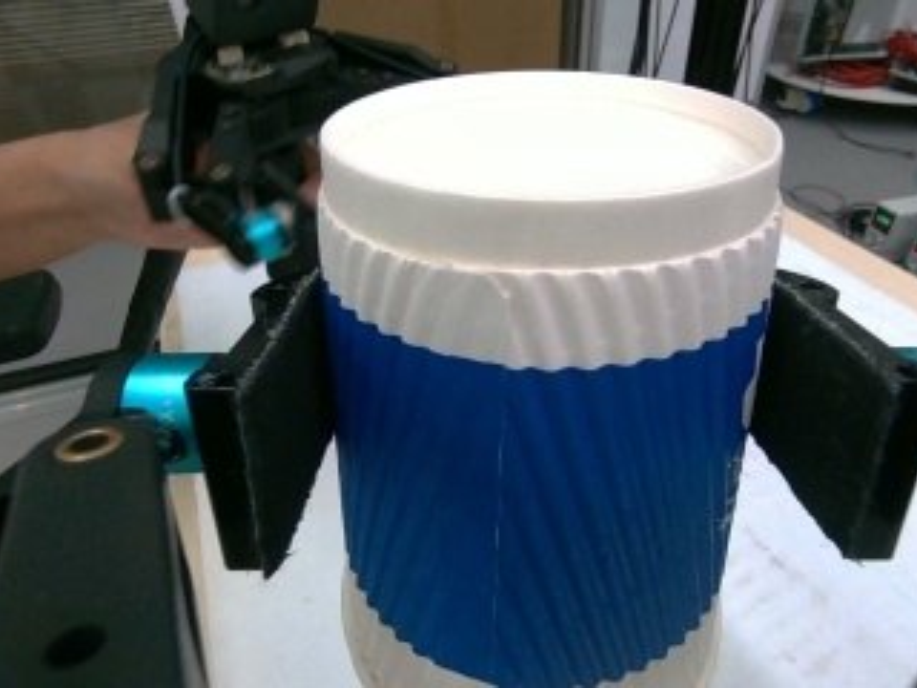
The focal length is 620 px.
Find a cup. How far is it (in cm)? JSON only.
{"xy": [543, 402], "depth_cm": 7.0}
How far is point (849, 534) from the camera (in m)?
0.081
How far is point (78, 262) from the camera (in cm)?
180.0
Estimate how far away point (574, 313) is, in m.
0.066
